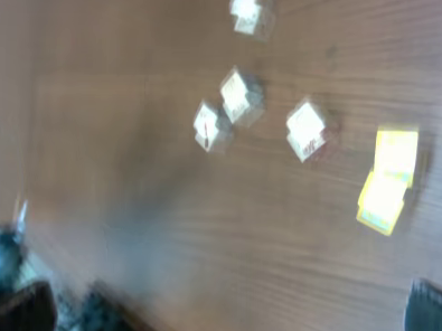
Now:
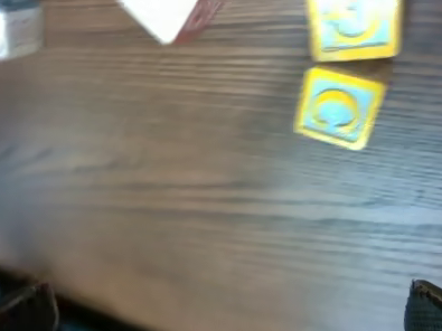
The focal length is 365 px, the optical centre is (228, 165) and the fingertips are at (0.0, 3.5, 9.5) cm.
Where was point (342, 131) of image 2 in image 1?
[381, 220]
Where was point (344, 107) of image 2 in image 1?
[383, 206]
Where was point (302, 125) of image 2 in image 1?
[360, 216]
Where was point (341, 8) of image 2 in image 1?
[389, 152]
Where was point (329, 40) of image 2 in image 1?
[382, 168]
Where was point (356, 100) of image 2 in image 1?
[390, 206]
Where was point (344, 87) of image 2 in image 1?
[386, 197]
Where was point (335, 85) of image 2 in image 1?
[381, 192]
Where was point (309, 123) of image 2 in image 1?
[364, 215]
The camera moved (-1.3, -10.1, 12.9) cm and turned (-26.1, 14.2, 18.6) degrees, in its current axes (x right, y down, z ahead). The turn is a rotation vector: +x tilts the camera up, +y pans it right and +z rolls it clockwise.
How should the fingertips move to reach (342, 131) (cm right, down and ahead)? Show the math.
In image 1: (381, 220)
Lens distortion: small
Without the rotation = (381, 220) rotated by (26.1, -14.2, -18.6) degrees = (271, 16)
Shift in y = 16 − 131 = -115 px
Pixels from centre = 16 − 165 = -149 px
Depth = (focal length × move down − pixels from centre × move ahead) / shift = (365 × (-10.1) − (-149) × 12.9) / (-115) = (-3686.5 − (-1922.1)) / (-115) = -1764.4 / (-115) = 15.3 cm
Right of the camera = (x − centre x) × depth / focal length = (342 − 228) × 15.3 / 365 = 4.8 cm
Down from the camera = (y − centre y) × depth / focal length = (131 − 165) × 15.3 / 365 = -1.4 cm
From the fingertips = (right, down, depth) − fingertips = (4.8, -1.4, 15.3) − (0.0, 3.5, 9.5) = (4.8, -4.9, 5.8) cm
Is that point where the fingertips would close? no
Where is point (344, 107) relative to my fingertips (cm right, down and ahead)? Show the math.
In image 1: (383, 206)
Lens distortion: small
Without the rotation = (383, 206) rotated by (26.1, -14.2, -18.6) degrees = (270, 1)
Shift in y = 1 − 107 = -106 px
Pixels from centre = 1 − 165 = -164 px
Depth = (focal length × move down − pixels from centre × move ahead) / shift = (365 × (-10.1) − (-164) × 12.9) / (-106) = (-3686.5 − (-2115.6)) / (-106) = -1570.9 / (-106) = 14.8 cm
Right of the camera = (x − centre x) × depth / focal length = (344 − 228) × 14.8 / 365 = 4.7 cm
Down from the camera = (y − centre y) × depth / focal length = (107 − 165) × 14.8 / 365 = -2.4 cm
From the fingertips = (right, down, depth) − fingertips = (4.7, -2.4, 14.8) − (0.0, 3.5, 9.5) = (4.7, -5.9, 5.3) cm
Is that point where the fingertips would close? no
